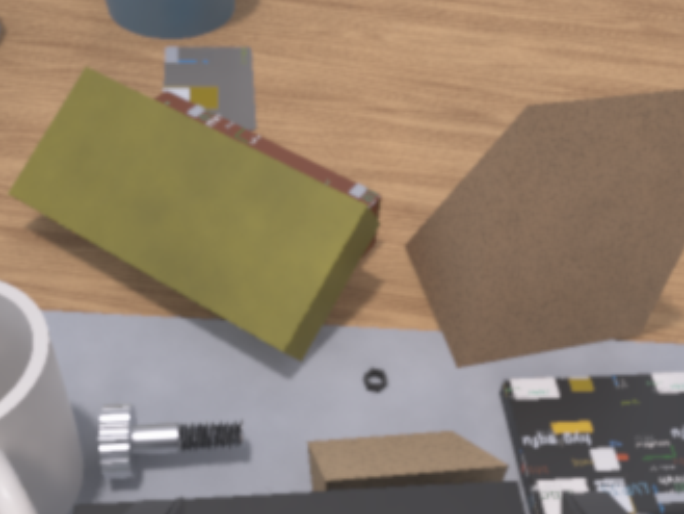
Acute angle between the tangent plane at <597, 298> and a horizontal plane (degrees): 90
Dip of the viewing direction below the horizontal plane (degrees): 46
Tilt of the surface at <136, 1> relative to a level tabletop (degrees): 84
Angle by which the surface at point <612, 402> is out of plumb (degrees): 90
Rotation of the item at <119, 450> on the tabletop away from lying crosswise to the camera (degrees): 6
